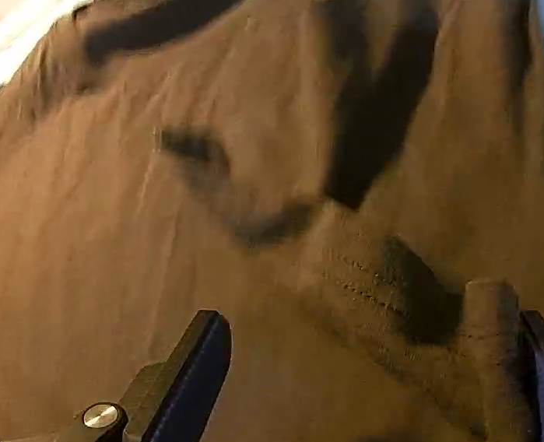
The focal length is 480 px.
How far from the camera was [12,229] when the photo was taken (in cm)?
24.8

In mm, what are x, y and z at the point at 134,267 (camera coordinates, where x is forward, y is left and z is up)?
(194, 58, -19)

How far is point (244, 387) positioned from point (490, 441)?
79 mm

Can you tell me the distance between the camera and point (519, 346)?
93 millimetres

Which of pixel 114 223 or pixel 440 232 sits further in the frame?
pixel 114 223

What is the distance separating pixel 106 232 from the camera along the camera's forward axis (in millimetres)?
211

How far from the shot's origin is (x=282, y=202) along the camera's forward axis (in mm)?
173

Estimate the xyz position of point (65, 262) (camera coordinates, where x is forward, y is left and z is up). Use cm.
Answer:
(21.5, 10.0, -2.0)

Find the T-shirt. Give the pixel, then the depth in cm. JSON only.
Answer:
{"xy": [217, 146], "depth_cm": 20.2}

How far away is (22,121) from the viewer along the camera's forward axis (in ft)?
0.950

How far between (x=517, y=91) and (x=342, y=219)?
73 mm

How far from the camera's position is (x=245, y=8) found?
0.796 feet

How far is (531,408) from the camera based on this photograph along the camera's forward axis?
0.088 meters

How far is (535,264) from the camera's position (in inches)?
4.55

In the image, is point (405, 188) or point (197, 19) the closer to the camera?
point (405, 188)

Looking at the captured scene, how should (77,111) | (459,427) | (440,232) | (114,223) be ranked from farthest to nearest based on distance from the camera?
(77,111)
(114,223)
(440,232)
(459,427)

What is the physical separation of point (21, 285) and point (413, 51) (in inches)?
8.55

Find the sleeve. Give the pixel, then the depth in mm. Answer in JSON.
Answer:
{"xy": [489, 325], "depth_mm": 97}

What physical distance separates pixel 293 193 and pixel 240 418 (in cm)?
8.1
